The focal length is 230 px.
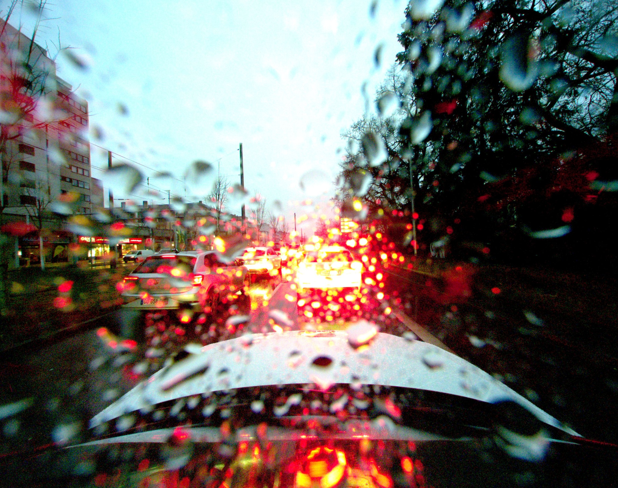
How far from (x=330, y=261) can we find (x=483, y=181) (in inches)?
261

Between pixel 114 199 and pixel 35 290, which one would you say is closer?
pixel 35 290

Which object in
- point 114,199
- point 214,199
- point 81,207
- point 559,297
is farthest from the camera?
point 81,207

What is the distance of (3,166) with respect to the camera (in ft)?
14.6

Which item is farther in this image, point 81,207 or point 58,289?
point 81,207

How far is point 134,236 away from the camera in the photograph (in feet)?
166

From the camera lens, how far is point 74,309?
521 cm

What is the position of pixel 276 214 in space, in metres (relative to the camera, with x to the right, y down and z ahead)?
(-5.47, -4.16, 34.58)

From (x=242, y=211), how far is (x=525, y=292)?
18009mm

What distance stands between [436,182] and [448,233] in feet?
16.4

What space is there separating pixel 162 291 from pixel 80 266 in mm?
39205

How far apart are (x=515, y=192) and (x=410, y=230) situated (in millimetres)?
8598

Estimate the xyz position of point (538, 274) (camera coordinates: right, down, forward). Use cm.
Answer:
(464, 66, 478)

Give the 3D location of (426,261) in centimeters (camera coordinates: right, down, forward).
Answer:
(469, 76, 961)

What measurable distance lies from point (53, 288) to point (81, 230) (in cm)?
3806

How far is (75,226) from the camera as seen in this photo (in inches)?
1225

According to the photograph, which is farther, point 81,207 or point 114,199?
point 81,207

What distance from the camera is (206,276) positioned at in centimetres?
481

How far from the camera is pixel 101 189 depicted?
62473 mm

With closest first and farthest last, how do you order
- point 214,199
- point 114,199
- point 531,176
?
1. point 531,176
2. point 214,199
3. point 114,199

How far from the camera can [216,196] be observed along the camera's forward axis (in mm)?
14330

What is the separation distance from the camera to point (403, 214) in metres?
16.2

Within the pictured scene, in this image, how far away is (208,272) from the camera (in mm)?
4994
